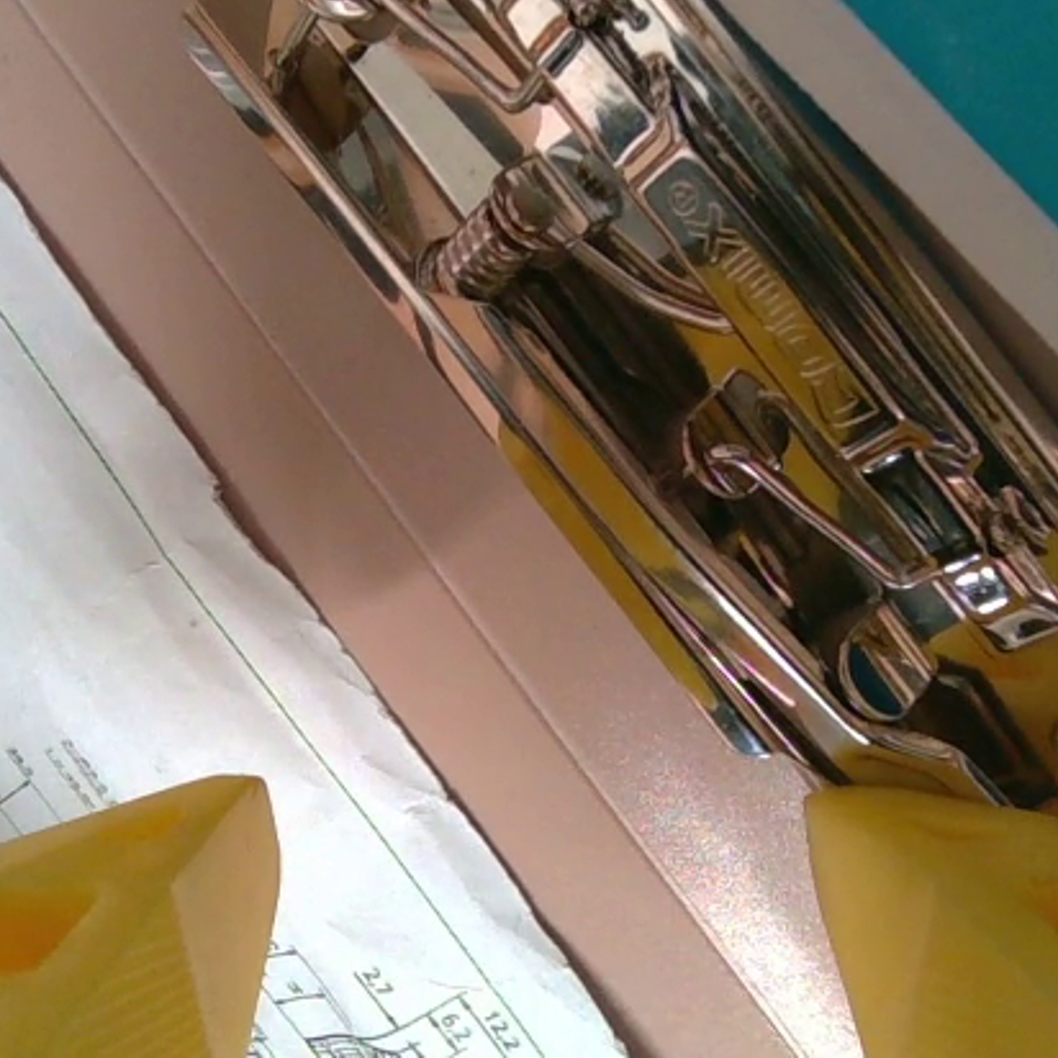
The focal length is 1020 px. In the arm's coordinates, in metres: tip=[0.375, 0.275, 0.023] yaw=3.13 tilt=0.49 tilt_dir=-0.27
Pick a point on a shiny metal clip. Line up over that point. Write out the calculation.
Shiny metal clip: pixel (738, 394)
Going straight down, the gripper lands at: (600, 761)
Gap right in the picture ≈ 0.014 m
Gap up in the picture ≈ 0.040 m
Picture right, in the arm's axes = (cos(yaw), sin(yaw)) = (cos(3.13), sin(3.13)) = (-1.000, 0.012)
Picture up, in the arm's axes = (-sin(yaw), cos(yaw)) = (-0.012, -1.000)
Move = gap right · picture right + gap up · picture up = 0.014 · (-1.000, 0.012) + 0.040 · (-0.012, -1.000) = (-0.014, -0.040) m
Goal = tip + move = (0.375, 0.275) + (-0.014, -0.040) = (0.361, 0.235) m
Distance to move = √((-0.014)² + (-0.040)²) = 0.042 m
Lined up before the move (within 0.02 m)? 0.042 ≥ 0.02, so no
